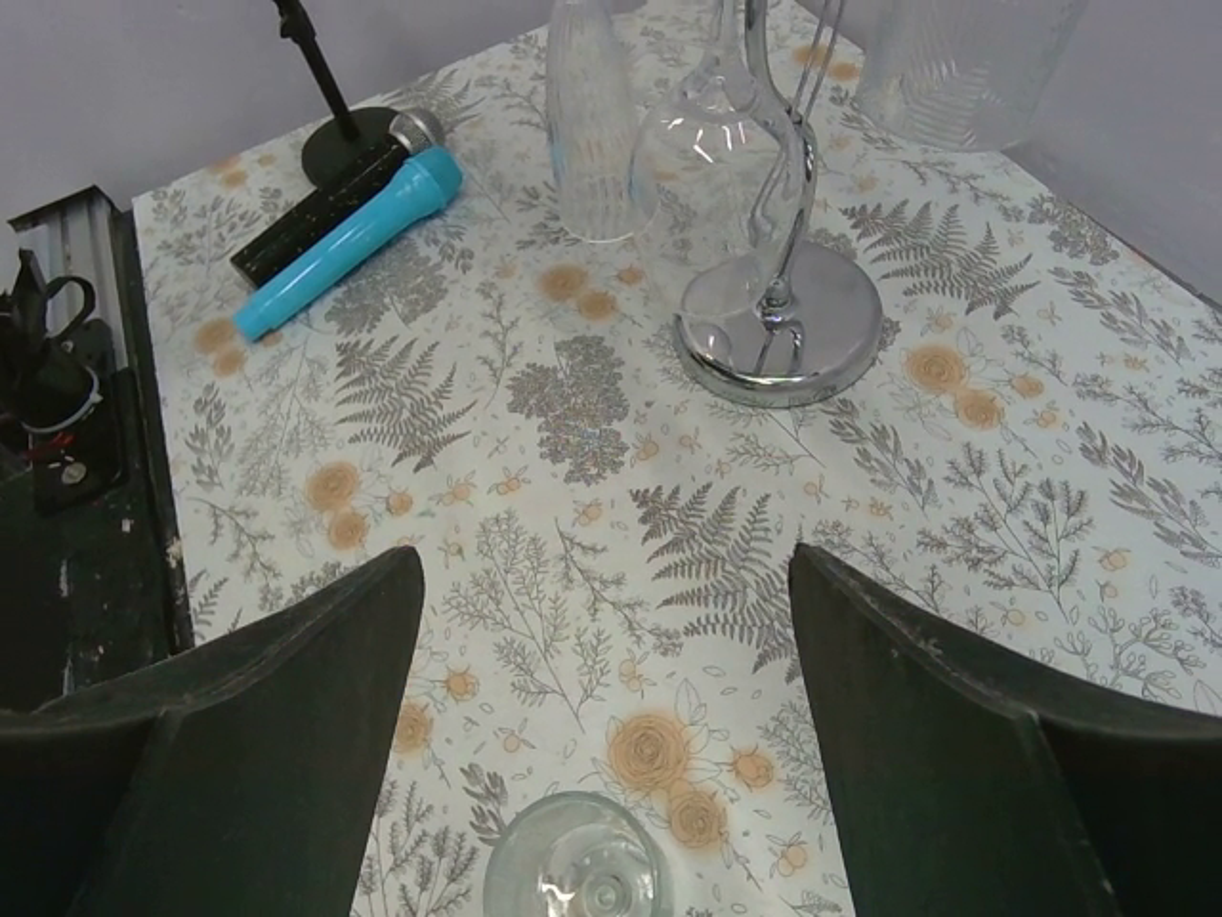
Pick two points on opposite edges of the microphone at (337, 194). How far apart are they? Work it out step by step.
Actual size ≈ 23.2 cm
Endpoints: (239, 273), (435, 117)
Apparent size = √((435 - 239)² + (273 - 117)²) = 251 px
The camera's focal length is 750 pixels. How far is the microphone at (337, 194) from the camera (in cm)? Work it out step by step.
Distance = focal length · actual size / apparent size = 750 · 23.2 / 251 = 69.3 cm
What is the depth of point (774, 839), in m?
0.38
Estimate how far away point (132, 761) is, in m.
0.06
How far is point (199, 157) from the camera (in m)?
0.80
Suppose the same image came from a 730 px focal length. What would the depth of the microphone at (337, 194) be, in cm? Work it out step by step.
Distance = focal length · actual size / apparent size = 730 · 23.2 / 251 = 67.5 cm
